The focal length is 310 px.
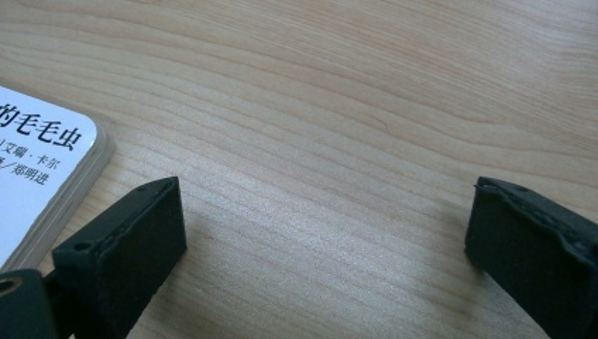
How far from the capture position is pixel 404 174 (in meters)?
0.108

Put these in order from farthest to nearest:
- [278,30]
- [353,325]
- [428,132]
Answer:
[278,30], [428,132], [353,325]

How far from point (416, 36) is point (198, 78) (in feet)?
0.319

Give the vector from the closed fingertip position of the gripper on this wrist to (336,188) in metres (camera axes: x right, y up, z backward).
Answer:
(0.004, 0.002, 0.007)

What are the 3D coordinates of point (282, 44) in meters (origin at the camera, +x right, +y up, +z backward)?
(-0.007, 0.055, -0.134)

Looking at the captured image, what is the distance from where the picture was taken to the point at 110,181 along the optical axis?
0.107m

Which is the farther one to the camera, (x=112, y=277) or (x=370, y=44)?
(x=370, y=44)

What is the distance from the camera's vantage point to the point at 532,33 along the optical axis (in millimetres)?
136

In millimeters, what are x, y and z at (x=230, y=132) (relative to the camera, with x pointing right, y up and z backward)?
(-25, 14, -115)

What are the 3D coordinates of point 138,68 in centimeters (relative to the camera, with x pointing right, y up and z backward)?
(-6.7, 4.3, -12.8)

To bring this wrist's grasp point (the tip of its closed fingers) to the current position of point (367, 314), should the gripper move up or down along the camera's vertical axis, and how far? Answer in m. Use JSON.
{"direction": "down", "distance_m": 0.034}

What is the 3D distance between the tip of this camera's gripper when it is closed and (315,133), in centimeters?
2.2

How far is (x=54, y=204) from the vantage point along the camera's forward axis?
0.093 meters

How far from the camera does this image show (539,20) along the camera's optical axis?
0.140 meters

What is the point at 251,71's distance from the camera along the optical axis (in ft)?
0.419

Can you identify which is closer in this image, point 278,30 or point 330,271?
point 330,271

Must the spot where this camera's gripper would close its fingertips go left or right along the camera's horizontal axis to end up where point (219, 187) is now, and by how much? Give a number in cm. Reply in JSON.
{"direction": "left", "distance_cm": 3.6}

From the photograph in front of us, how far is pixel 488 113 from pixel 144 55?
144mm

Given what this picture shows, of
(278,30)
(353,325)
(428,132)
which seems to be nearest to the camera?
(353,325)

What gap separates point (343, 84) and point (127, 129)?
8.6 centimetres

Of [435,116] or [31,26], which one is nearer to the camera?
[435,116]

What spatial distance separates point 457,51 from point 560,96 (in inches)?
1.71

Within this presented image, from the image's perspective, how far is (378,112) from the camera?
0.119m

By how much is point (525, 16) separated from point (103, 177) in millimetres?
192

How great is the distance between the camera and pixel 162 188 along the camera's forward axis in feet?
0.255

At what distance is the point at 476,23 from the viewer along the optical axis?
0.456 feet

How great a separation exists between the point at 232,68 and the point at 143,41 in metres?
0.044
